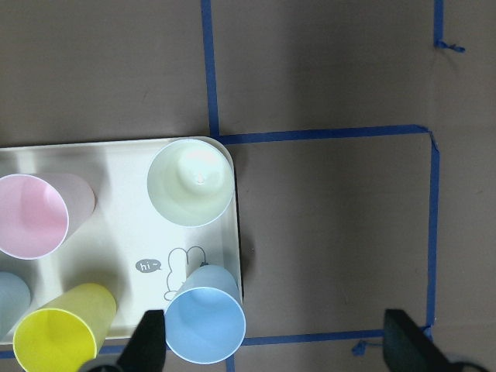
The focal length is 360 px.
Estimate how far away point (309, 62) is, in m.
0.376
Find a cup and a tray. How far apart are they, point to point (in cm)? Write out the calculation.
Cup: at (43, 205), depth ≈ 37.2 cm
Tray: at (128, 249), depth ≈ 40.3 cm
Difference across the image ≈ 9.3 cm
Depth difference = 40.3 - 37.2 = 3.1 cm
Distance = √(difference across the image² + depth difference²) = √(9.3² + 3.1²) = 9.8 cm
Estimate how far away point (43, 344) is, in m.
0.351
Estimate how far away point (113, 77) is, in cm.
37.2
